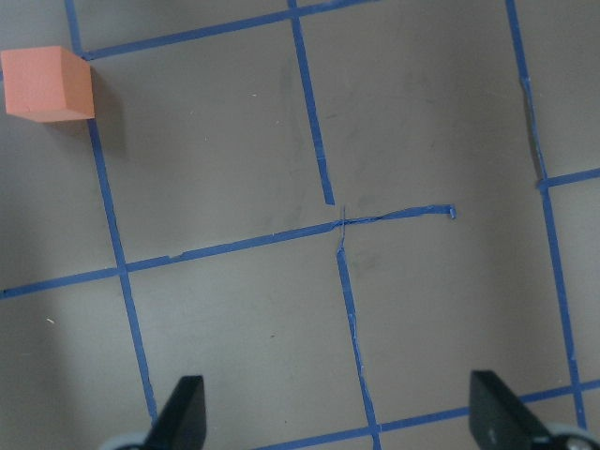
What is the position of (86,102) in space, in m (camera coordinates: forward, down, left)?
(0.466, -0.133, 0.230)

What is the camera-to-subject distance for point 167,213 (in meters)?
0.489

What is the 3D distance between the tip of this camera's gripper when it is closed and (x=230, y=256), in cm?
34.5

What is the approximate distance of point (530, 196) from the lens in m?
0.489

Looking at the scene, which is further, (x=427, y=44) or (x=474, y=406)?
(x=427, y=44)

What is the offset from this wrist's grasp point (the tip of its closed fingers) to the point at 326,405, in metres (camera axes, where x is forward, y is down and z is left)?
(0.341, 0.149, -0.017)

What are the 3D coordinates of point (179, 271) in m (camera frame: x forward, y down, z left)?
(0.493, 0.051, 0.138)

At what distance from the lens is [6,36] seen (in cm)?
48.0

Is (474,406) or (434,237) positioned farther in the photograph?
(434,237)

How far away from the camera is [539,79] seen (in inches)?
18.95

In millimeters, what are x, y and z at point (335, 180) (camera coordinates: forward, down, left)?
(488, -52, -38)

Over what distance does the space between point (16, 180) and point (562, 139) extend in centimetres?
61.5

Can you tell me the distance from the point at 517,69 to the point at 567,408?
0.392 meters

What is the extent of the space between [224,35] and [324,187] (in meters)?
0.200

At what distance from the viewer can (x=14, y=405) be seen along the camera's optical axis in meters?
0.502

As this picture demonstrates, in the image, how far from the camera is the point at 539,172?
1.598 ft

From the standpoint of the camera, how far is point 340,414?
50.3 cm

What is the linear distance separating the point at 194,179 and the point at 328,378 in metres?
0.273

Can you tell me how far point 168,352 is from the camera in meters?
0.498

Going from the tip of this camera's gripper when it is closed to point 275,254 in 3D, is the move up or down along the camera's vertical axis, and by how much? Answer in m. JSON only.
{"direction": "up", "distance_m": 0.026}

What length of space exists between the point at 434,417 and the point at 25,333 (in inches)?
18.91

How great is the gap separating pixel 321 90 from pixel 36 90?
0.288 meters

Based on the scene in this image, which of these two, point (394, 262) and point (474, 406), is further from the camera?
point (394, 262)

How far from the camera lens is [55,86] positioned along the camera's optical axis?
422 mm

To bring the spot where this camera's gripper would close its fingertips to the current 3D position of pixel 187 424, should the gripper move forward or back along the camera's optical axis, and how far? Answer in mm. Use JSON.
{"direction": "back", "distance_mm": 36}
